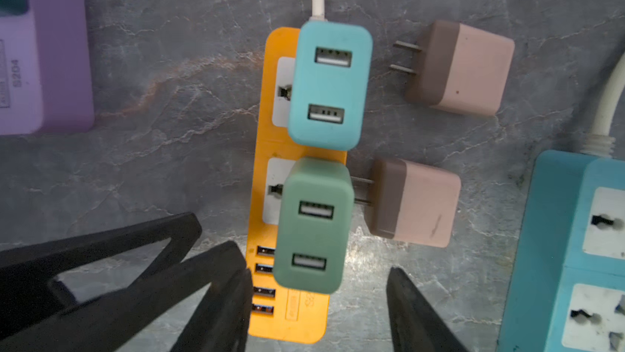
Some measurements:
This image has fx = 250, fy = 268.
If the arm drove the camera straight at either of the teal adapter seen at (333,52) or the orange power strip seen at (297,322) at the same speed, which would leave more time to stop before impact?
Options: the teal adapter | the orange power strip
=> the orange power strip
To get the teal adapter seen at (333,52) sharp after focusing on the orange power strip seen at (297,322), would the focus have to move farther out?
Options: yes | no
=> no
